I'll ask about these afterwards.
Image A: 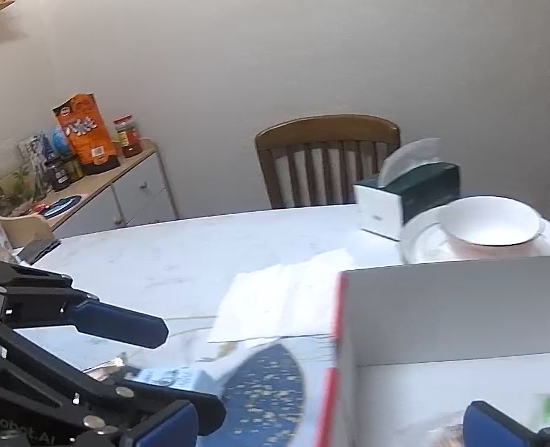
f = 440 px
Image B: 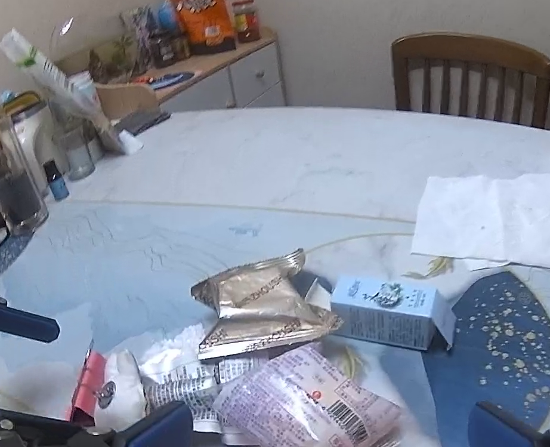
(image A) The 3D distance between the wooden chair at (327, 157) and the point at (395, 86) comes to 31 cm.
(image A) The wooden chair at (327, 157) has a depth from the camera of 139 cm.
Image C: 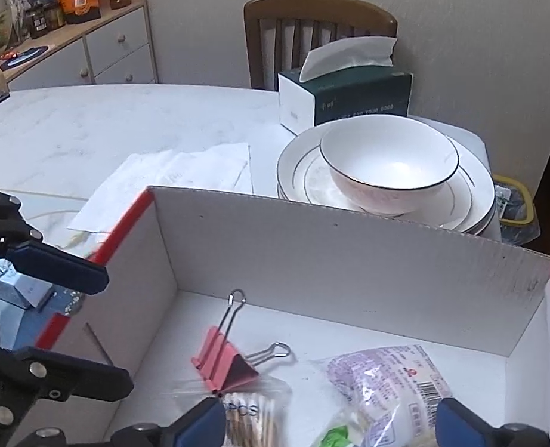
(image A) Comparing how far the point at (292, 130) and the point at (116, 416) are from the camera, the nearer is the point at (116, 416).
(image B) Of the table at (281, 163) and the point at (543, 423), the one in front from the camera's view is the point at (543, 423).
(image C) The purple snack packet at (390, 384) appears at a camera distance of 23 cm.
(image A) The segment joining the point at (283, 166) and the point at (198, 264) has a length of 81 cm.
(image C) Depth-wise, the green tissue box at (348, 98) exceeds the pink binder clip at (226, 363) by 23 cm.
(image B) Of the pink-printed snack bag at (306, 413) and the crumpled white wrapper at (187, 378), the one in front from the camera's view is the pink-printed snack bag.
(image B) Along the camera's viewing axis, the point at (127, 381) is 25 cm out.
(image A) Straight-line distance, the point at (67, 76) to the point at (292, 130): 87 cm.
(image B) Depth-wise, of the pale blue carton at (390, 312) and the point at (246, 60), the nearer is the pale blue carton at (390, 312).
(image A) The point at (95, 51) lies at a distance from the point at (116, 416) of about 154 cm.
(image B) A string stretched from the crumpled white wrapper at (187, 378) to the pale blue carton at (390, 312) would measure 14 cm.
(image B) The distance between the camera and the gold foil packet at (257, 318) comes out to 29 cm.
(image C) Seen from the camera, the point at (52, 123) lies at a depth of 68 cm.
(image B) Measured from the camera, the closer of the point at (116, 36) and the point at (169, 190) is the point at (169, 190).
